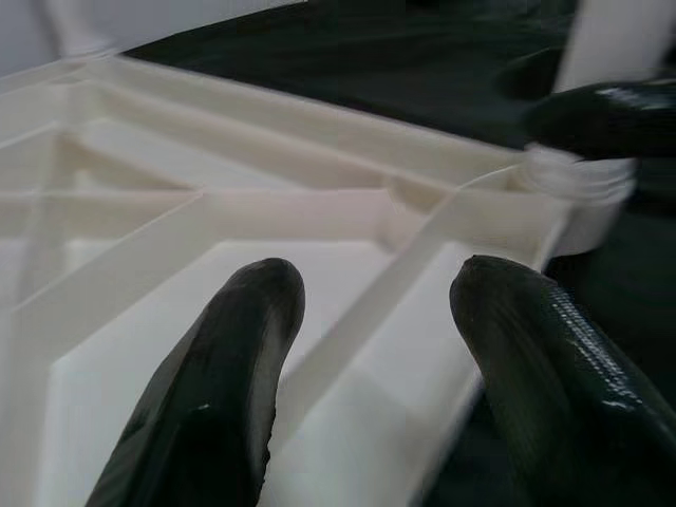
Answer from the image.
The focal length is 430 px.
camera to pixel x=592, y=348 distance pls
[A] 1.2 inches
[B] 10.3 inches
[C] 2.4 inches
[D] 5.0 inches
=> C
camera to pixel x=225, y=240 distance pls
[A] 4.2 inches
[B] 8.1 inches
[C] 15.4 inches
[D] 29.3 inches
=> B
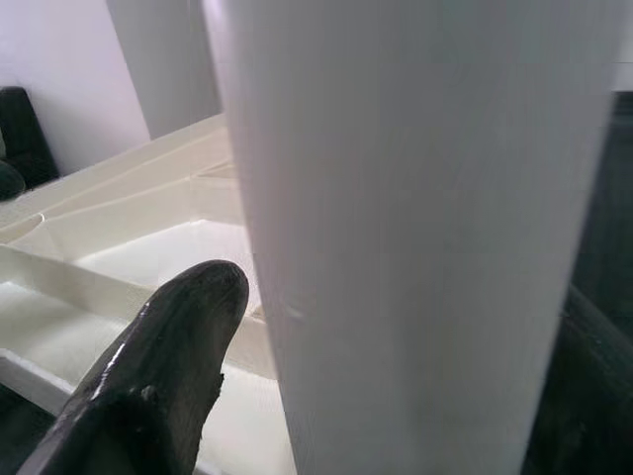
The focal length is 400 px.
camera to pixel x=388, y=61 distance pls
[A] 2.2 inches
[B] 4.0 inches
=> A
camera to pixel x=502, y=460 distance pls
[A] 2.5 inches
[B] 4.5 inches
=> A
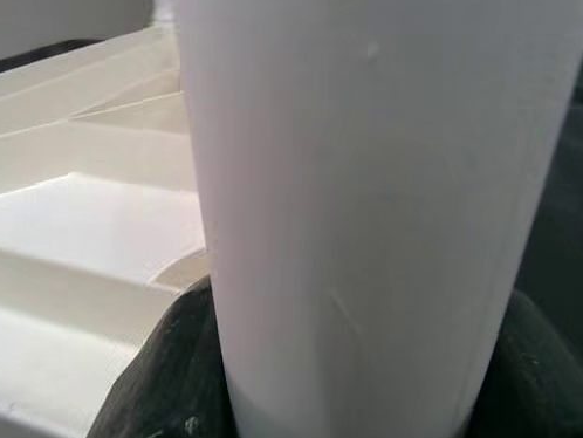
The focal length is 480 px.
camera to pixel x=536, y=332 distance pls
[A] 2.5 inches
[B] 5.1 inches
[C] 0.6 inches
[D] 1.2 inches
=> A
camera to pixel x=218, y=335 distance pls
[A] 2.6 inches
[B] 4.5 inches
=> A
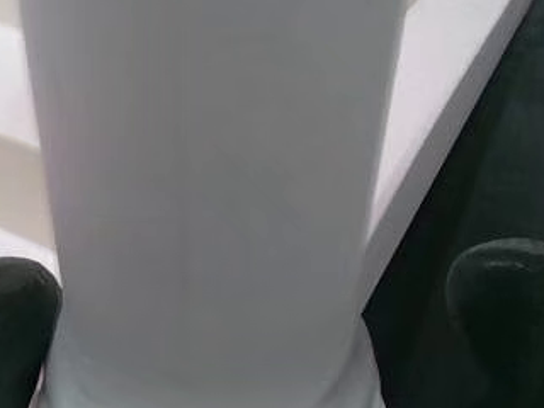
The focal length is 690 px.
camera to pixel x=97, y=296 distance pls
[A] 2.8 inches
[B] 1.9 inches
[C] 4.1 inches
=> A
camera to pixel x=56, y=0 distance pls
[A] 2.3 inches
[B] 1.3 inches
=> A
